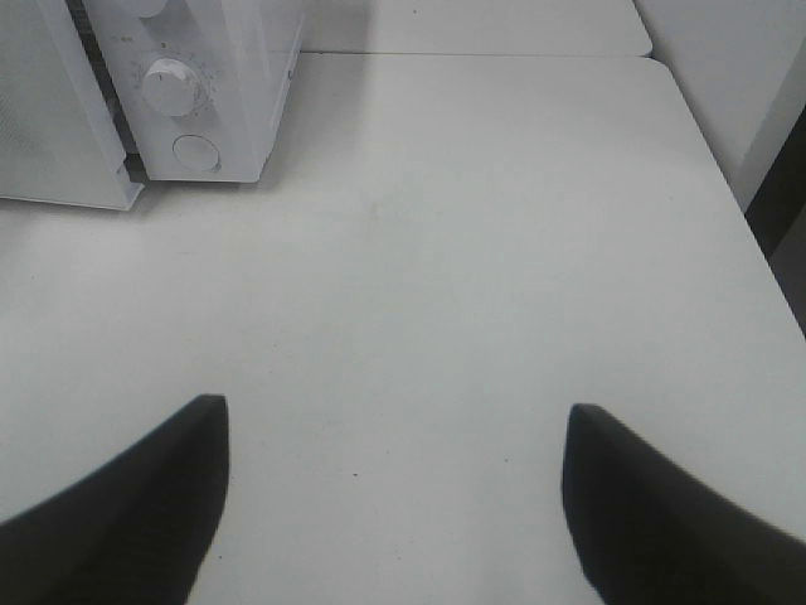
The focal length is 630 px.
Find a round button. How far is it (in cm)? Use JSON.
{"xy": [194, 150], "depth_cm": 50.0}
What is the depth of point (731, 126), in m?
0.557
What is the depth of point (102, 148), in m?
0.491
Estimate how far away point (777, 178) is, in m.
0.536
